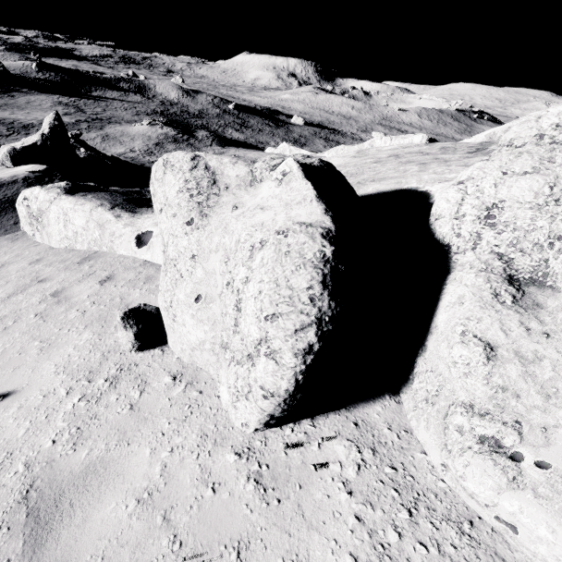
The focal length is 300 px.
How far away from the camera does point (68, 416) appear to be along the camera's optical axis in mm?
3240

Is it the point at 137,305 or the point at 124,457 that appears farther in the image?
the point at 137,305

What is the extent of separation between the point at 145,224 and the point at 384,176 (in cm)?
689

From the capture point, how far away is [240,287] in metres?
2.53

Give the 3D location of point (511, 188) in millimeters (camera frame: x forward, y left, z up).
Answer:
(2653, -2054, 831)

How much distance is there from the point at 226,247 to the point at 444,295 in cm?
203

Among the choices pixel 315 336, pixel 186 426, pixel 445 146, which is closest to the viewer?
pixel 315 336

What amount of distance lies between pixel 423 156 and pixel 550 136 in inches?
125

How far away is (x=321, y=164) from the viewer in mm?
3020

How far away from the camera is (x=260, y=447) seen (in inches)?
99.1

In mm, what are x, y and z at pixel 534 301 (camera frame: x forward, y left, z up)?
(2366, -2001, -162)

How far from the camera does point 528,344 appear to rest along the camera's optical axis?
2.14 m

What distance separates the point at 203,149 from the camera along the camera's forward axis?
43.6m

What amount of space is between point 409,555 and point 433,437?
75 cm

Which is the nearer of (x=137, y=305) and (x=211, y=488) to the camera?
(x=211, y=488)

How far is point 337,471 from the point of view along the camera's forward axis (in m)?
2.24

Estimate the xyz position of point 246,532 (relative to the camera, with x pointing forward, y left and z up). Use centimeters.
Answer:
(200, 23, -168)

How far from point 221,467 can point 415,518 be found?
56.5 inches

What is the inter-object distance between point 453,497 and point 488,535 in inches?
9.0

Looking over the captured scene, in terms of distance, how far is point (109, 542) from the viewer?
2.09 metres

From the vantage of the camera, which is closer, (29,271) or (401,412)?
(401,412)

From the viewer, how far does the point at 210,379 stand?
3340 mm

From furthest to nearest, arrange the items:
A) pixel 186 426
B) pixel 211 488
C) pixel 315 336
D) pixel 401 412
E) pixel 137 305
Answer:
pixel 137 305 → pixel 186 426 → pixel 401 412 → pixel 211 488 → pixel 315 336
